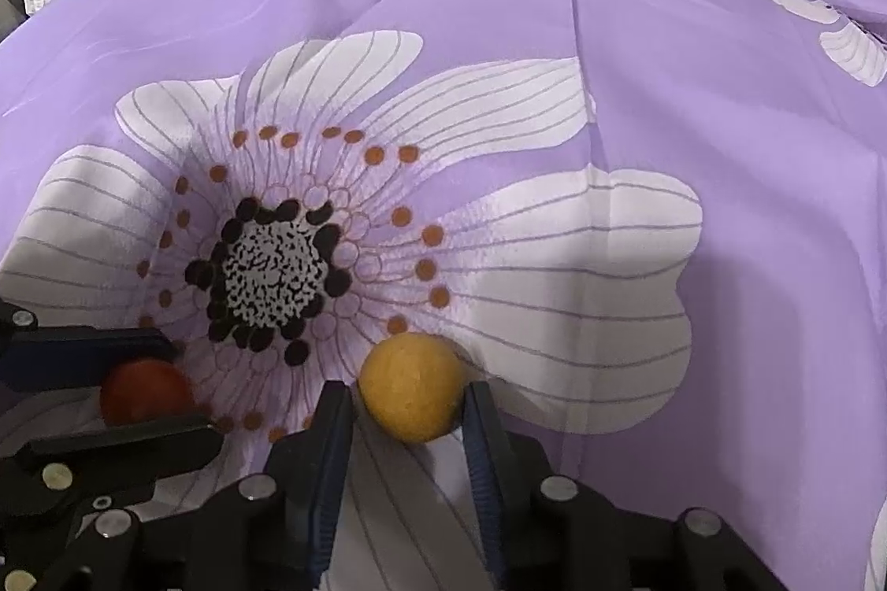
Relative to the green-yellow fruit at (413, 373), tell me if the red tomato at (142, 391) is right or left in the image.
(a) right (b) left
Answer: (b)
Does the green-yellow fruit at (413, 373) have a width below 2 inches?
(a) No (b) Yes
Answer: (b)
